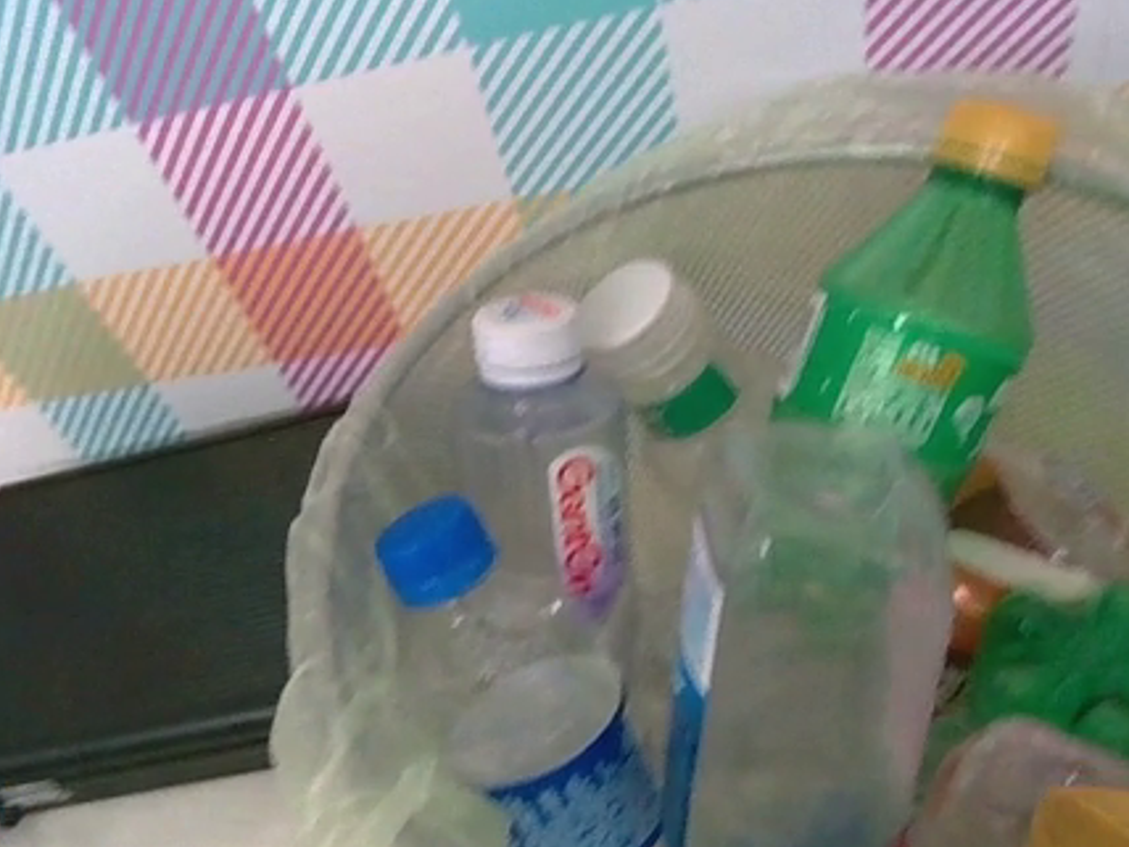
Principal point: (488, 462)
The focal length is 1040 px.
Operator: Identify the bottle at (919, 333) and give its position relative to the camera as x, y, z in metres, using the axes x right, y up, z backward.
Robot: (0.115, 0.034, -0.275)
